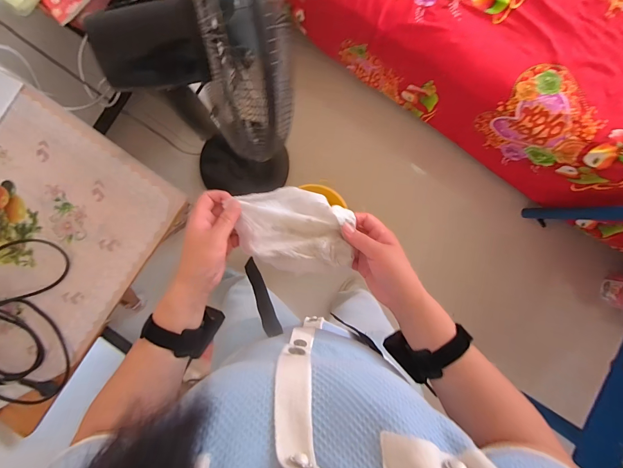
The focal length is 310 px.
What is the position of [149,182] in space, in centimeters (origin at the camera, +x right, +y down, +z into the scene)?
(-37.2, -11.7, 70.1)

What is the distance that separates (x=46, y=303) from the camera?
70.0 centimetres

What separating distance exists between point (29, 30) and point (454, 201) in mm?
1496

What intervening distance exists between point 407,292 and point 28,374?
833 mm

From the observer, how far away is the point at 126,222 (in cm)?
70.2

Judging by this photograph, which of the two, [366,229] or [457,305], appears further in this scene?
[457,305]

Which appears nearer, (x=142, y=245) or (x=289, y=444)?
(x=289, y=444)

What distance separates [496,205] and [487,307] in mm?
497

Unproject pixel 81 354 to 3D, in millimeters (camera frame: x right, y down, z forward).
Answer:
(-530, 276, 704)

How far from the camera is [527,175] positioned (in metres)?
1.114

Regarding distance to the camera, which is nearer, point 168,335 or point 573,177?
point 168,335

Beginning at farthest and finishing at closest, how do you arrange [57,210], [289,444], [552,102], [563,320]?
[563,320]
[552,102]
[57,210]
[289,444]

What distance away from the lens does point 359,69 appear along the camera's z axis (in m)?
1.136

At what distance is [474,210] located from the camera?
54.43 inches

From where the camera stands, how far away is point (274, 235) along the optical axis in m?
0.417

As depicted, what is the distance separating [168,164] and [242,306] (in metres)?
0.756

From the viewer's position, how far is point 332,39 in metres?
1.081

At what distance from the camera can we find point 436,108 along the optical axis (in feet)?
3.652

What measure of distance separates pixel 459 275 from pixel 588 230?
19.89 inches

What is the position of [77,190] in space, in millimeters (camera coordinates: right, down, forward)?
(-537, -99, 696)

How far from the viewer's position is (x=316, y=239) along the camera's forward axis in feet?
1.368

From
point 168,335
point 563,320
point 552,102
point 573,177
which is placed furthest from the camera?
point 563,320

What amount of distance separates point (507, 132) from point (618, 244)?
62.6 centimetres
